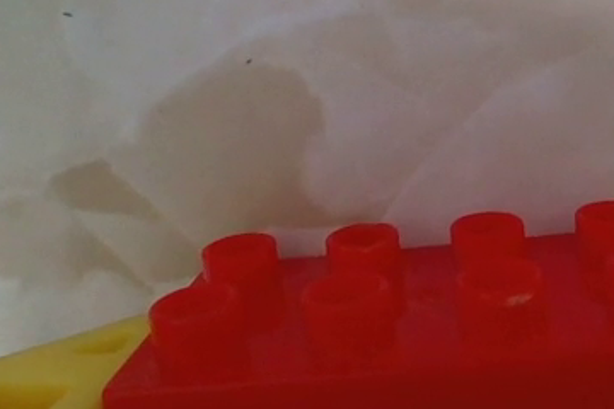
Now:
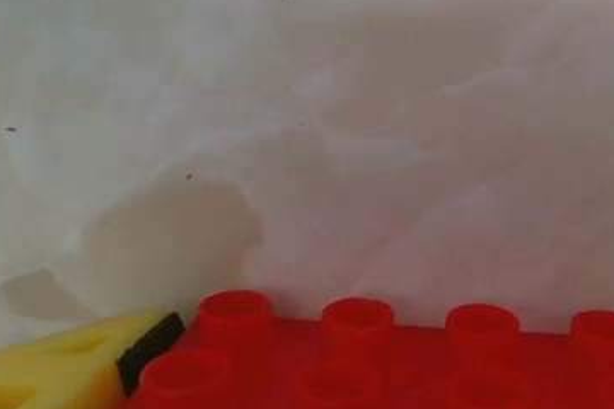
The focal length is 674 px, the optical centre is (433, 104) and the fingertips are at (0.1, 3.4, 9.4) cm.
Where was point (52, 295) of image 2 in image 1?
[107, 186]
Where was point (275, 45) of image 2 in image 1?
out of view
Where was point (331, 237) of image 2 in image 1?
[392, 124]
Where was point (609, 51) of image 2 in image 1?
out of view
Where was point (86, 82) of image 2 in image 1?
out of view
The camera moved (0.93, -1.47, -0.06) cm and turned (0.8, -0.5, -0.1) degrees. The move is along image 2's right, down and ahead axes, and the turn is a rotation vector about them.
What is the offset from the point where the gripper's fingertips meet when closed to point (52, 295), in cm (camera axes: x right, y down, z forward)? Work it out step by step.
Match in image 1: (107, 186)
Lens distortion: small
With the camera's turn undone = (107, 186) rotated by (-0.8, 0.5, 0.1) degrees = (114, 195)
Disparity in y = 195 − 295 = -100 px
Pixels from centre = 195 − 104 = 91 px
Depth = (focal length × move down − pixels from centre × move ahead) / disparity = (674 × (-1.47) − 91 × (-0.06)) / (-100) = (-990.78 − (-5.46)) / (-100) = -985.32 / (-100) = 9.9 cm
Right of the camera = (x − centre x) × depth / focal length = (52 − 433) × 9.9 / 674 = -5.6 cm
Down from the camera = (y − centre y) × depth / focal length = (295 − 104) × 9.9 / 674 = 2.8 cm
From the fingertips = (right, down, depth) − fingertips = (-5.6, 2.8, 9.9) − (0.1, 3.4, 9.4) = (-5.7, -0.6, 0.5) cm
Between the fingers? no
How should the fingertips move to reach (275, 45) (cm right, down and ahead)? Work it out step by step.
Match in image 1: out of view, so can't triangulate
Depth by eye ≈ 8.9 cm
Right of the camera = (x − centre x) × depth / focal length = (275 − 433) × 8.9 / 674 = -2.1 cm
Down from the camera = (y − centre y) × depth / focal length = (45 − 104) × 8.9 / 674 = -0.8 cm
From the fingertips = (right, down, depth) − fingertips = (-2.1, -0.8, 8.9) − (0.1, 3.4, 9.4) = (-2.2, -4.2, -0.5) cm
Between the fingers? no
